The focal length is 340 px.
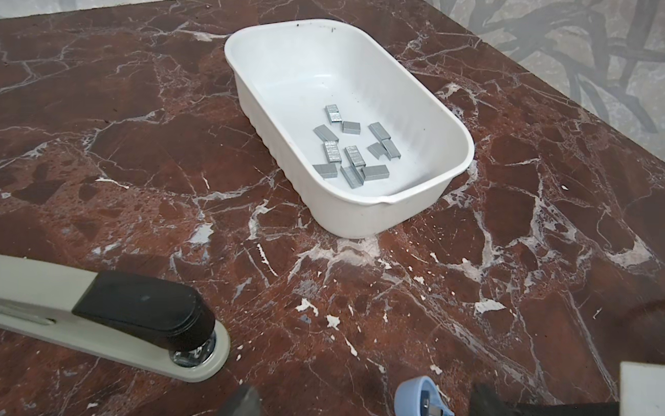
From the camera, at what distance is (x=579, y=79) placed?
55.8cm

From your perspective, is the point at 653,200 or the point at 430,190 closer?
the point at 430,190

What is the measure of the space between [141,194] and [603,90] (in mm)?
678

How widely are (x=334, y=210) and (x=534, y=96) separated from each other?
0.419 m

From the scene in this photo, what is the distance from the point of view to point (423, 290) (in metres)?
0.282

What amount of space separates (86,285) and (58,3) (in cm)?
45.0

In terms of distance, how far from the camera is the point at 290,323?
254mm

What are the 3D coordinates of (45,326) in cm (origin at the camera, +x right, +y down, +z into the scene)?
(-17.5, 6.8, 23.0)

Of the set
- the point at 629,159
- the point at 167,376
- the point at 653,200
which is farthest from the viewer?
the point at 629,159

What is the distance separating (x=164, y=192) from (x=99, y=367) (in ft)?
0.437

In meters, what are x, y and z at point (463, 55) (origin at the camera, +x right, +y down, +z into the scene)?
(0.216, -0.233, 0.545)

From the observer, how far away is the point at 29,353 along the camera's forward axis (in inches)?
8.96

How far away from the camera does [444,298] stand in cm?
28.0

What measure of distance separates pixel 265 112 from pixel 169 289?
0.150 meters

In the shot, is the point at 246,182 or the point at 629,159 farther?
the point at 629,159

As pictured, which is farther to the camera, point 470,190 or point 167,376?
point 470,190

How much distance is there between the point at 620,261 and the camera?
328mm

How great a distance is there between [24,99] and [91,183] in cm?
12.9

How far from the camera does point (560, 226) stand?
1.136ft

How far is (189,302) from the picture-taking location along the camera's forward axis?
0.635ft

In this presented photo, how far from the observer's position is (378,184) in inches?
13.51

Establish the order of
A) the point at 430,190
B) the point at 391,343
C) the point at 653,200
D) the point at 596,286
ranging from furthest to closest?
the point at 653,200 > the point at 596,286 > the point at 430,190 > the point at 391,343

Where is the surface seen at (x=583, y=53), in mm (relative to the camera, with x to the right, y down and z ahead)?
(423, -243, 540)
